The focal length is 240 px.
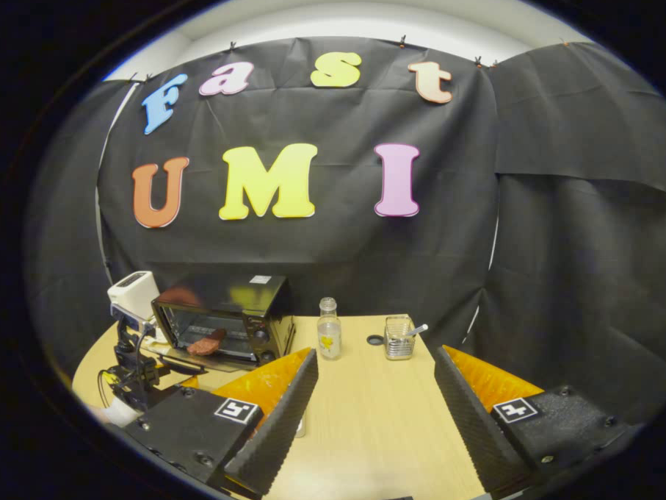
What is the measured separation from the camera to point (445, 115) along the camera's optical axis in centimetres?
69.8

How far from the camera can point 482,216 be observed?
2.562 feet

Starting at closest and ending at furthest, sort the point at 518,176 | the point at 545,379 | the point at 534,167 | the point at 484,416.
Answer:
the point at 484,416 < the point at 545,379 < the point at 534,167 < the point at 518,176

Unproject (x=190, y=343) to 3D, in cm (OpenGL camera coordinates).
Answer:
(-41.2, -28.0, -51.9)

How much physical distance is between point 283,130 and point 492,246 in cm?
96.3

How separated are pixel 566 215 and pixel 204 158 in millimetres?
1258

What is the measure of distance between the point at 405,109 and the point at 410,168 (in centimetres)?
28.1

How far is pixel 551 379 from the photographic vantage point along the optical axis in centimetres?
38.1

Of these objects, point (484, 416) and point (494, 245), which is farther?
point (494, 245)

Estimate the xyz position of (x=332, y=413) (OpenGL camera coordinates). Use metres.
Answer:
(-0.019, -0.372, -0.370)

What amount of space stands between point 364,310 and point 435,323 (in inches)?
12.49

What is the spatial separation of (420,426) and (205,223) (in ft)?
3.125

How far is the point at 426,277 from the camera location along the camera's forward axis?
2.739 feet

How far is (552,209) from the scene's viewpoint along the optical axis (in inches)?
19.31

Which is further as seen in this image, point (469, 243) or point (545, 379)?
point (469, 243)

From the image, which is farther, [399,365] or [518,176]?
[518,176]

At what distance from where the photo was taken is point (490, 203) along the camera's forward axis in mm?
769

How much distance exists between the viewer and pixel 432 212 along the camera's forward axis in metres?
0.789

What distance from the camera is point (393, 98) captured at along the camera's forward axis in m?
0.697

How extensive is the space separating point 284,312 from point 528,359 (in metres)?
0.825

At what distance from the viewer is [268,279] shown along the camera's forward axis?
0.650m

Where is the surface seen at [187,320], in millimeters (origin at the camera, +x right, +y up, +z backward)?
(-449, -225, -582)

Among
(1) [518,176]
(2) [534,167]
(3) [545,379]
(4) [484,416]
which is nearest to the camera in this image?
(4) [484,416]
